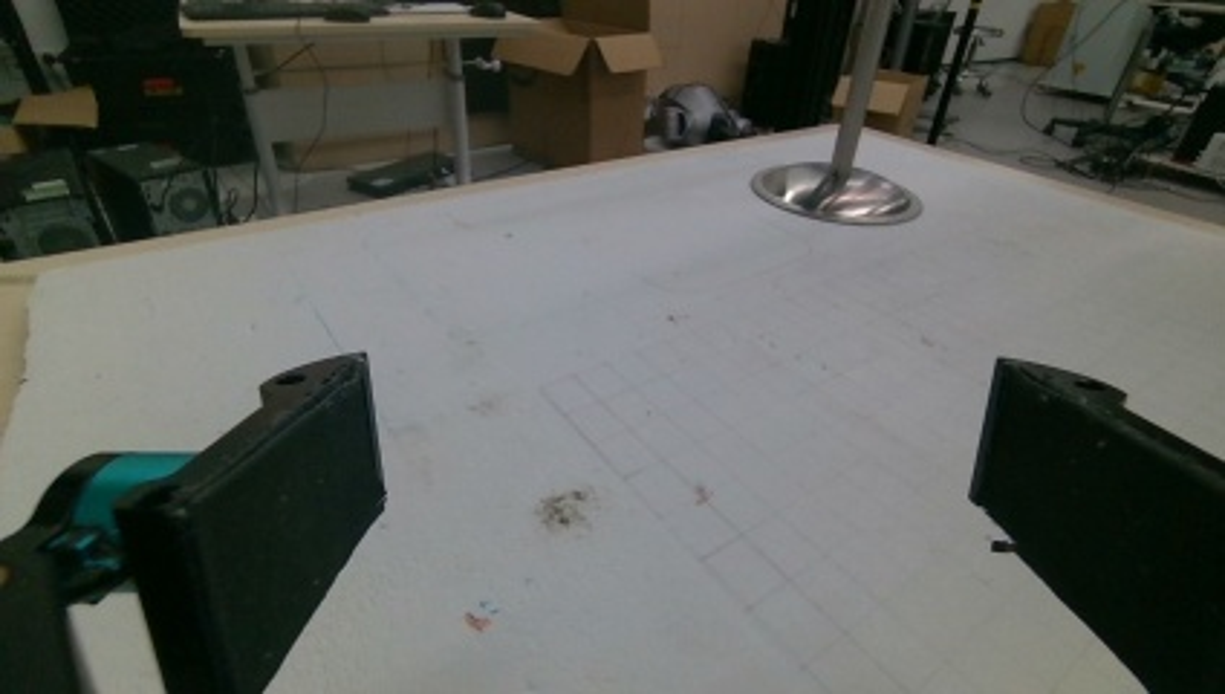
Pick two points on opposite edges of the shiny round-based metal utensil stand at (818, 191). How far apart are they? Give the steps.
Real size ≈ 14.4 cm
Opposite edges: (752, 180), (920, 208)
Size in pixels = √((920 - 752)² + (208 - 180)²) = 170 px
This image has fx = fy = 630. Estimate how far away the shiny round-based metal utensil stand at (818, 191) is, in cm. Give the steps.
Distance = focal length × real size / size in pixels = 630 × 14.4 / 170 = 53.4 cm
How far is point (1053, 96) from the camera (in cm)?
378.6
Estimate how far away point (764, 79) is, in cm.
288.2
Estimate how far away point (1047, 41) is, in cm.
381.2
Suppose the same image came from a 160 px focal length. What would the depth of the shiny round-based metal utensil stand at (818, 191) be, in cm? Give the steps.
Distance = focal length × real size / size in pixels = 160 × 14.4 / 170 = 13.6 cm
